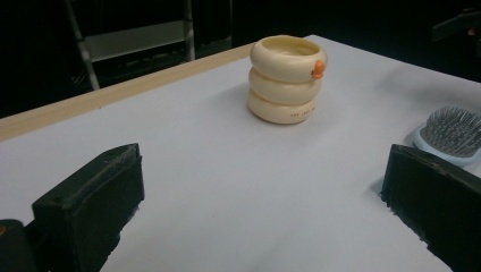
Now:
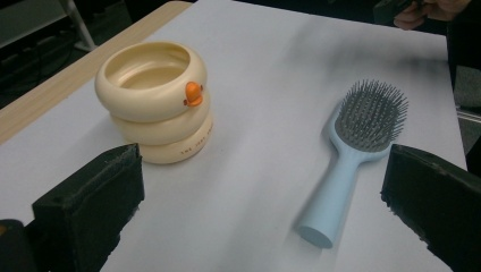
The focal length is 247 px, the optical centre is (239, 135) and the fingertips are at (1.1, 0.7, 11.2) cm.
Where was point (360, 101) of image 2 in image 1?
[445, 119]
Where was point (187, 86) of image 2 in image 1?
[317, 62]
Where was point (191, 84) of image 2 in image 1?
[319, 61]
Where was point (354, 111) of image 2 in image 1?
[439, 125]
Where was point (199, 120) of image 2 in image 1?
[312, 94]
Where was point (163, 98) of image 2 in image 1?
[299, 64]
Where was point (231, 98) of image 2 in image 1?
[329, 100]
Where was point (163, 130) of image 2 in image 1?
[285, 92]
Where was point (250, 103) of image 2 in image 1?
[344, 106]
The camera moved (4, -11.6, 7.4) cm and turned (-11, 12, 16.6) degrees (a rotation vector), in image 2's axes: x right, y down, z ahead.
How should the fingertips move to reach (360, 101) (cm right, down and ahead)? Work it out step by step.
Match in image 1: (445, 119)
Lens distortion: small
With the camera's turn undone = (445, 119) rotated by (11, -12, -16.6) degrees = (359, 29)
Disparity in y = 29 − 101 = -72 px
Pixels from centre = 29 − 135 = -106 px
Depth = (focal length × move down − pixels from centre × move ahead) ÷ disparity = (247 × (-11.6) − (-106) × 7.4) ÷ (-72) = (-2865.2 − (-784.4)) ÷ (-72) = -2080.8 ÷ (-72) = 28.9 cm
Right of the camera = (x − centre x) × depth ÷ focal length = (360 − 239) × 28.9 ÷ 247 = 14.2 cm
Down from the camera = (y − centre y) × depth ÷ focal length = (101 − 135) × 28.9 ÷ 247 = -4.0 cm
From the fingertips = (right, down, depth) − fingertips = (14.2, -4.0, 28.9) − (1.1, 0.7, 11.2) = (13.1, -4.7, 17.7) cm
Would the fingertips close on that exact spot? no
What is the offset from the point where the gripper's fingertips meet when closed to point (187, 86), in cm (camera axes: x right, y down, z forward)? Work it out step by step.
Match in image 1: (317, 62)
Lens distortion: small
With the camera's turn undone = (317, 62) rotated by (11, -12, -16.6) degrees = (236, -3)
Disparity in y = -3 − 86 = -89 px
Pixels from centre = -3 − 135 = -138 px
Depth = (focal length × move down − pixels from centre × move ahead) ÷ disparity = (247 × (-11.6) − (-138) × 7.4) ÷ (-89) = (-2865.2 − (-1021.2)) ÷ (-89) = -1844 ÷ (-89) = 20.7 cm
Right of the camera = (x − centre x) × depth ÷ focal length = (187 − 239) × 20.7 ÷ 247 = -4.4 cm
Down from the camera = (y − centre y) × depth ÷ focal length = (86 − 135) × 20.7 ÷ 247 = -4.1 cm
From the fingertips = (right, down, depth) − fingertips = (-4.4, -4.1, 20.7) − (1.1, 0.7, 11.2) = (-5.5, -4.8, 9.5) cm
Would the fingertips close on that exact spot? no
